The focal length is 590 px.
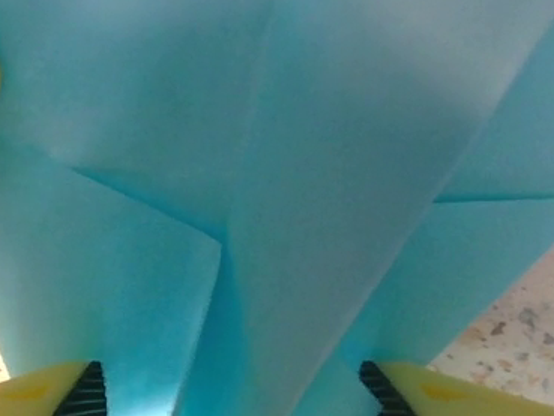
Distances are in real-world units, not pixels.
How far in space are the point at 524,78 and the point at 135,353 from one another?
0.076 meters

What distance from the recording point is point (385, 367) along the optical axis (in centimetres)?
8.9

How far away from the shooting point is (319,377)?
102 mm

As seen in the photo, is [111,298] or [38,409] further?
[111,298]

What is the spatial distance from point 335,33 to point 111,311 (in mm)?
57

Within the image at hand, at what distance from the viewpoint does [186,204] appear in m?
0.094

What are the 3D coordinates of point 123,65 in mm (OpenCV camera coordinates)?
(-24, -22, 90)

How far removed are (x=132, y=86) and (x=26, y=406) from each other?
49 millimetres

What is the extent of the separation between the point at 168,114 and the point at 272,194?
0.068 ft

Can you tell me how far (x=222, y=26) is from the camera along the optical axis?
9.4 centimetres

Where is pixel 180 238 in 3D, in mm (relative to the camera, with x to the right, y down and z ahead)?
(-15, 5, 94)

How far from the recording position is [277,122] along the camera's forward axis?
0.305 feet

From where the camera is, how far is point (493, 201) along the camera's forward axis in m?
0.097

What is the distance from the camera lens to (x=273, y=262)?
92 millimetres

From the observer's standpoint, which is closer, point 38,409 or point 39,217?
point 38,409

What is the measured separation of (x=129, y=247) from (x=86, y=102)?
0.024 meters

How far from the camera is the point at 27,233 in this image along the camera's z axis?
0.305 ft

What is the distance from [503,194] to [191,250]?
0.051m

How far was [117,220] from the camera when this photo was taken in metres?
0.093

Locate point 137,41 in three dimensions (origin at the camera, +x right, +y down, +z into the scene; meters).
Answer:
(-0.022, -0.026, 0.090)
